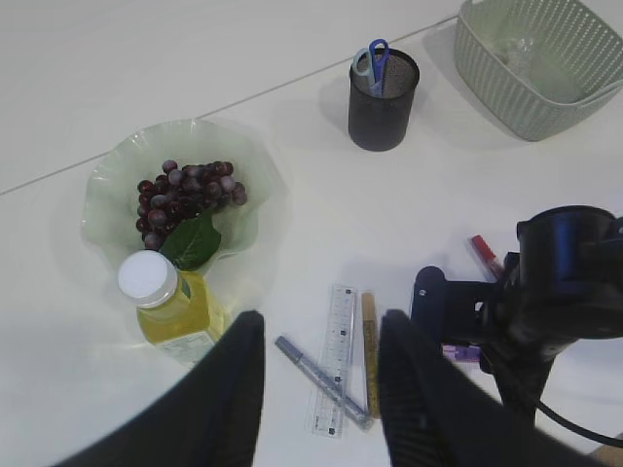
Prompt: If this photo were mirrored horizontally, which would appear on the right, the gold glue pen at pixel x=370, y=354 or the bottle at pixel x=171, y=306?
Response: the bottle

Prompt: Which thirds line would the bottle at pixel x=171, y=306 have to cross the centre of the frame to reach: left or right?
Response: right

Prompt: Which side of the grape at pixel x=190, y=190, left or right in the camera view, faces away from the silver glue pen at pixel x=321, y=382?
Response: left

Prompt: For someone behind the camera facing the same way, is the grape at pixel x=190, y=190 on their right-hand side?
Response: no

